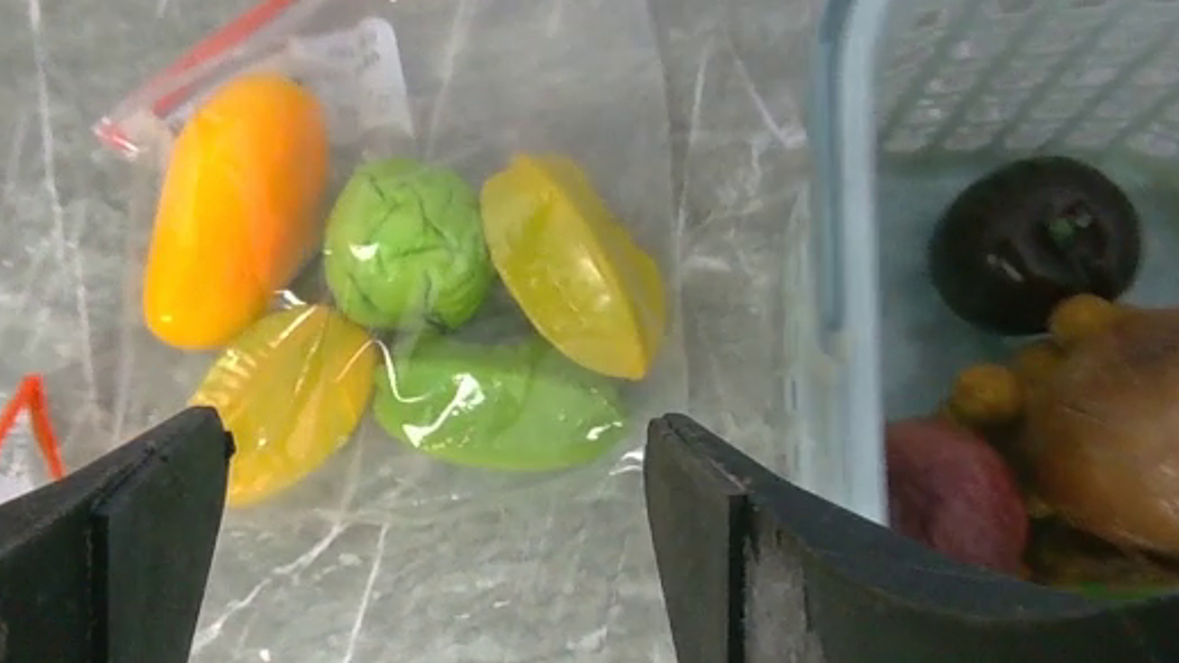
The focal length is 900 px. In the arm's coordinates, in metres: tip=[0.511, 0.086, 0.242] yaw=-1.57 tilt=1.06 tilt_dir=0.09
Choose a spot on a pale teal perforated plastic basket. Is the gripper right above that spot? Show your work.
Pale teal perforated plastic basket: pixel (1000, 21)
Where the gripper would land: (540, 452)
Gap right in the image ≈ 0.145 m
Gap up in the image ≈ 0.125 m
Image right, in the arm's axes = (cos(yaw), sin(yaw)) = (cos(-1.57), sin(-1.57)) = (0.001, -1.000)
Image up, in the arm's axes = (-sin(yaw), cos(yaw)) = (1.000, 0.001)
Move = gap right × image right + gap up × image up = 0.145 × (0.001, -1.000) + 0.125 × (1.000, 0.001) = (0.125, -0.145) m
Goal = tip + move = (0.511, 0.086) + (0.125, -0.145) = (0.636, -0.059) m
Distance to move = √(0.125² + (-0.145)²) = 0.191 m
Lined up (within 0.02 m)? 0.191 ≥ 0.02, so no
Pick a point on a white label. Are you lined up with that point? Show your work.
White label: pixel (348, 66)
Where the gripper would land: (540, 452)
Gap right in the image ≈ -0.090 m
Gap up in the image ≈ 0.177 m
Image right, in the arm's axes = (cos(yaw), sin(yaw)) = (cos(-1.57), sin(-1.57)) = (0.001, -1.000)
Image up, in the arm's axes = (-sin(yaw), cos(yaw)) = (1.000, 0.001)
Move = gap right × image right + gap up × image up = -0.090 × (0.001, -1.000) + 0.177 × (1.000, 0.001) = (0.177, 0.090) m
Goal = tip + move = (0.511, 0.086) + (0.177, 0.090) = (0.688, 0.176) m
Distance to move = √(0.177² + 0.090²) = 0.199 m
Lined up (within 0.02 m)? 0.199 ≥ 0.02, so no
